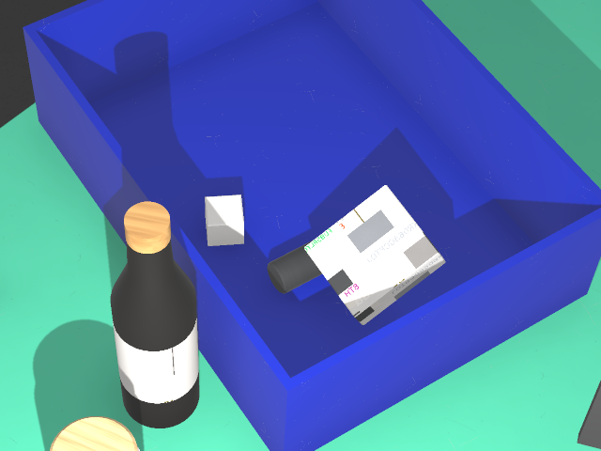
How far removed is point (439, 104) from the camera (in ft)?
4.127

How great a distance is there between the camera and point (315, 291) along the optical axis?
3.887 feet

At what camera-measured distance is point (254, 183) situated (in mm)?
1248

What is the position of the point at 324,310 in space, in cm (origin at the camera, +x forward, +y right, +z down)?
(117.5, 1.9, 6.9)

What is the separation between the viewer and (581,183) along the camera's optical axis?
1.116m

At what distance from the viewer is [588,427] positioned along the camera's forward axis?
100.5cm

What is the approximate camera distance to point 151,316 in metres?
0.989

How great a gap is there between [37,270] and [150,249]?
277 mm

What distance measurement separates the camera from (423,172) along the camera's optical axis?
1262 millimetres

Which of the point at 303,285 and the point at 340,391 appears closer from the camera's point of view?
the point at 340,391

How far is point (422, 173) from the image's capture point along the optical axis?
1.261m

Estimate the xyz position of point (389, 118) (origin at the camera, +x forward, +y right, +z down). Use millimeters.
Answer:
(1296, 80, -96)

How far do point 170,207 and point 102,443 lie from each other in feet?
1.080

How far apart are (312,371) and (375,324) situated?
0.172 metres

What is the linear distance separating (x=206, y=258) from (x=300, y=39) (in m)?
0.261

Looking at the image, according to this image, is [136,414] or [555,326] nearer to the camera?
[136,414]

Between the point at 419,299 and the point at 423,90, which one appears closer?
the point at 419,299
